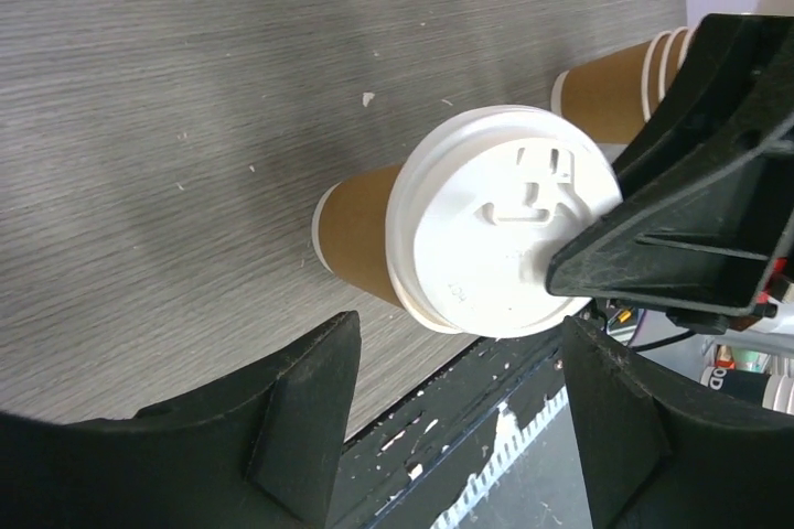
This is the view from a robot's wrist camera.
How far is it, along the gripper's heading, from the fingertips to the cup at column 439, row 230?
2.5 cm
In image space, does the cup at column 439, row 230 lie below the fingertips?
Nope
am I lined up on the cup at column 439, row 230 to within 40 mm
Yep
